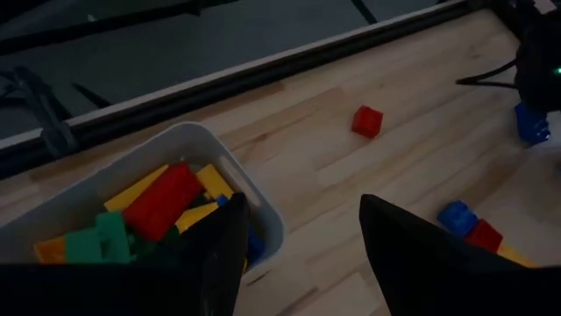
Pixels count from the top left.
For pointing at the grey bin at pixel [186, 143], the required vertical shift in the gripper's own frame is down.
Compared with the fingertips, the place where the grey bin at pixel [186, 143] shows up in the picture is higher.
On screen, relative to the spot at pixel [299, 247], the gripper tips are higher.
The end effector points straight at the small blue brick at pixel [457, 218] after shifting 20.0 centimeters to the right and 12.6 centimeters down.
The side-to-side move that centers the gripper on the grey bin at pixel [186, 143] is 10.1 centimeters to the left.
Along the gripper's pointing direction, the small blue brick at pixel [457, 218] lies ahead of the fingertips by 20.0 centimeters.
